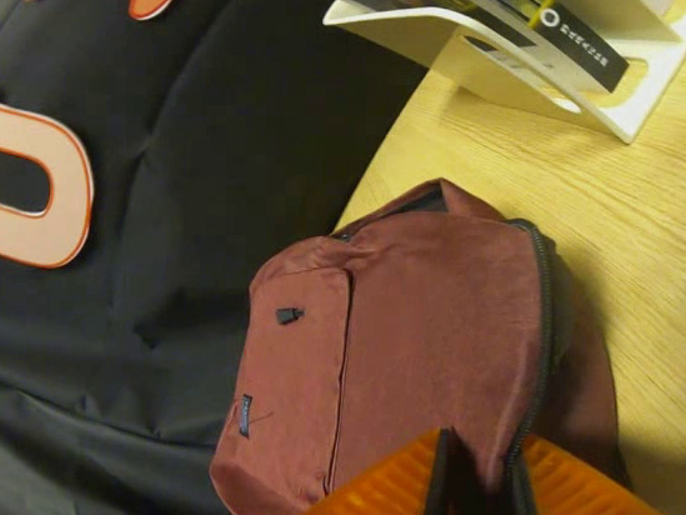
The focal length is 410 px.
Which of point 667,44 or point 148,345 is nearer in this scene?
point 667,44

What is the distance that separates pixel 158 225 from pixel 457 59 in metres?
0.51

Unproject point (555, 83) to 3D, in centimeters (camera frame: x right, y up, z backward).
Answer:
(9.8, 10.1, -16.0)

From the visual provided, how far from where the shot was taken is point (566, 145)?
23.0 cm

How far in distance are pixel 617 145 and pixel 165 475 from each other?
2.701 feet

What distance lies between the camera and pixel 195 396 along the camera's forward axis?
645mm

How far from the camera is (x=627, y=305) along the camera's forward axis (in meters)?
0.15

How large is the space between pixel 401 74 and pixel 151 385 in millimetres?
733

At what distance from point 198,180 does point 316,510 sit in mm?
551

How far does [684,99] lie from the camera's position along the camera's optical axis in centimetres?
14.4

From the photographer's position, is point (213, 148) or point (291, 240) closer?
point (213, 148)

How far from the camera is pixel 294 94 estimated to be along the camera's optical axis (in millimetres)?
533

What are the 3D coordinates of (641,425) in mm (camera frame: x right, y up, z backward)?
(126, -87, -125)

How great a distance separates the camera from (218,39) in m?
0.44

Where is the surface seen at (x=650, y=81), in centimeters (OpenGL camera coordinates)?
(17.2, 12.6, -16.4)

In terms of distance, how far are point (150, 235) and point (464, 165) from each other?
1.556 feet

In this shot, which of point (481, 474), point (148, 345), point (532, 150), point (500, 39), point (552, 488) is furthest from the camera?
point (148, 345)

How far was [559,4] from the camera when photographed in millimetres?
168

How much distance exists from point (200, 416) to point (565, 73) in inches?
29.01

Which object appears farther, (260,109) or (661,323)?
(260,109)

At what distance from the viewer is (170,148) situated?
512 millimetres

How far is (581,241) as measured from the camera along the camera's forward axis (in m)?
0.20

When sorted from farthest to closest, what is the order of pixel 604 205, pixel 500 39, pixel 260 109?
pixel 260 109, pixel 604 205, pixel 500 39
